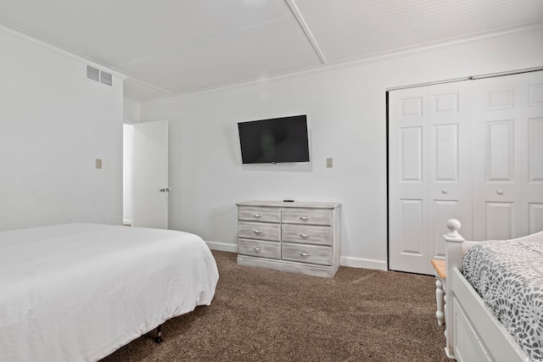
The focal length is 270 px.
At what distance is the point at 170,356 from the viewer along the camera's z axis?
1.57 meters

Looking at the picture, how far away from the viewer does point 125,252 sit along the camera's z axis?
151cm

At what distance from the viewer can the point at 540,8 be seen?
2.25 metres

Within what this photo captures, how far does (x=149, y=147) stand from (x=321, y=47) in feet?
10.6

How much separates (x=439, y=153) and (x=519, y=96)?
841 millimetres

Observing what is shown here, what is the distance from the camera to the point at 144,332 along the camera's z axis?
148 centimetres

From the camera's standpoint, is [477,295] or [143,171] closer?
[477,295]

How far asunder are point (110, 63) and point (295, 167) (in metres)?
2.67

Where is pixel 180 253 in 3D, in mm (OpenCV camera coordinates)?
(-606, 479, 1768)

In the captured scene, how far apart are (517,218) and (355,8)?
8.21ft

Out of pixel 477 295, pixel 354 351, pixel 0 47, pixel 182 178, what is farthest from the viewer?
pixel 182 178

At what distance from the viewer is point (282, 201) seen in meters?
3.60

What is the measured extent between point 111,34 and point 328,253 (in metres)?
3.19

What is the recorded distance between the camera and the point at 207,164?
4234mm

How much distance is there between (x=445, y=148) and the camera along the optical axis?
2.85 m

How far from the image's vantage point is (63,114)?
296cm

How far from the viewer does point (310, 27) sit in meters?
2.53

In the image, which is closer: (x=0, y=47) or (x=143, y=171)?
(x=0, y=47)

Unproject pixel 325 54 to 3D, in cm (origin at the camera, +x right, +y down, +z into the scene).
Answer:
(62, -147, 308)

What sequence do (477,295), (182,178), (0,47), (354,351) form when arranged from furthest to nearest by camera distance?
(182,178) > (0,47) > (354,351) > (477,295)

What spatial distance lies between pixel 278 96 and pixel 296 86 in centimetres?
28

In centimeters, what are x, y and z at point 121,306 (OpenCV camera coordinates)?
(-77, 64, 136)

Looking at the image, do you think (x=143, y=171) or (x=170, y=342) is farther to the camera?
(x=143, y=171)
